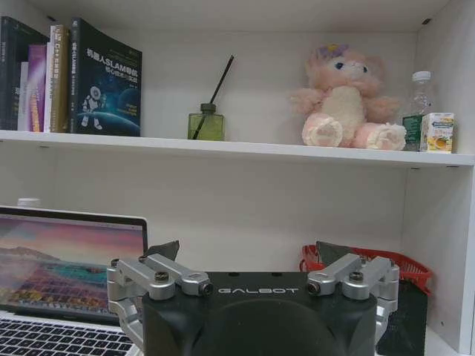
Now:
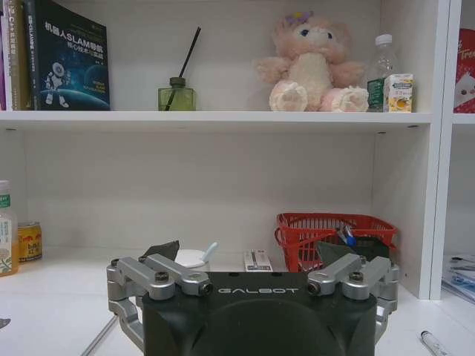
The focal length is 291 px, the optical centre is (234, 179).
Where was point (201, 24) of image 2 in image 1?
[236, 53]
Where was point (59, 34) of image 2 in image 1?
[99, 59]
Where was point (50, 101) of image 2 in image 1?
[85, 124]
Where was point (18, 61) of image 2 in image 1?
[59, 84]
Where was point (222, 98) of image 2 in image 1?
[251, 125]
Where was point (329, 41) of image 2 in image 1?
[364, 75]
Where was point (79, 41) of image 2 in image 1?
[116, 66]
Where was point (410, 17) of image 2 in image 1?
[451, 55]
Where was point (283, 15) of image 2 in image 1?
[317, 46]
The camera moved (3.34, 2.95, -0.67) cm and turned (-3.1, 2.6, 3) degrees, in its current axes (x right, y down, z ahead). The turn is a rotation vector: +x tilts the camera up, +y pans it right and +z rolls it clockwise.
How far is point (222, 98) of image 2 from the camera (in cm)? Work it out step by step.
Match in image 1: (251, 125)
Lens distortion: small
With the camera's turn undone = (251, 125) rotated by (3.1, -2.6, -3) degrees = (235, 108)
Disparity in x = 235 - 222 = 13 px
Pixels from centre = 235 - 234 = 1 px
Depth = (focal length * move right - pixels from centre * move ahead) / disparity = (291 * 3.34 - 1 * (-0.67)) / 13 = (971.94 - (-0.67)) / 13 = 972.61 / 13 = 74.8 cm
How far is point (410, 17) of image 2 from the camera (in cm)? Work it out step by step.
Match in image 1: (451, 55)
Lens distortion: small
With the camera's turn undone = (451, 55) rotated by (3.1, -2.6, -3) degrees = (429, 29)
Disparity in x = 429 - 410 = 19 px
Pixels from centre = 429 - 234 = 195 px
Depth = (focal length * move right - pixels from centre * move ahead) / disparity = (291 * 3.34 - 195 * (-0.67)) / 19 = (971.94 - (-130.65)) / 19 = 1102.59 / 19 = 58.0 cm
